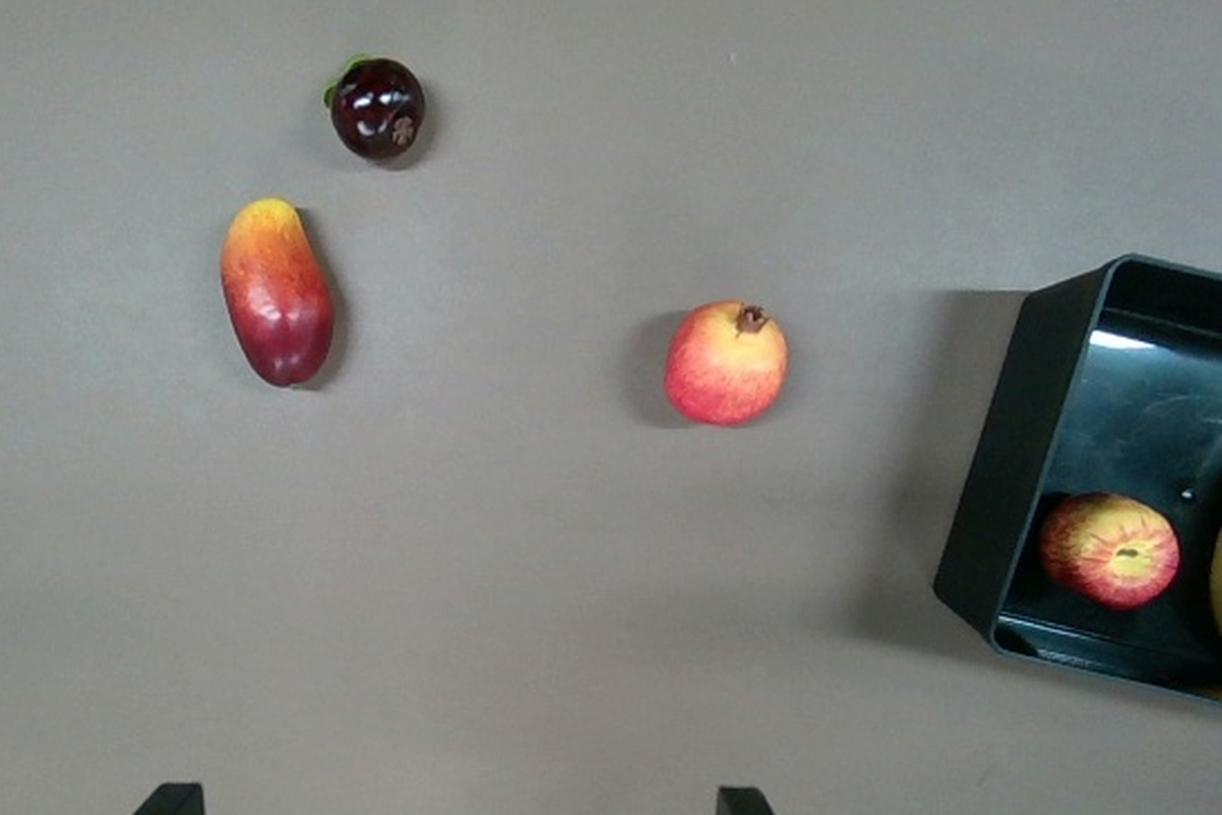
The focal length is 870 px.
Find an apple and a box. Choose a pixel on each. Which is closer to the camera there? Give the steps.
Apple: at (727, 356), depth ≈ 52.7 cm
Box: at (1104, 405), depth ≈ 59.4 cm
Depths: 52.7 < 59.4
Closer: apple
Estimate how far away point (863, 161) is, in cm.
57.7
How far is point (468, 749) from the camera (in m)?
0.647
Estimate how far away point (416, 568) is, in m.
0.629
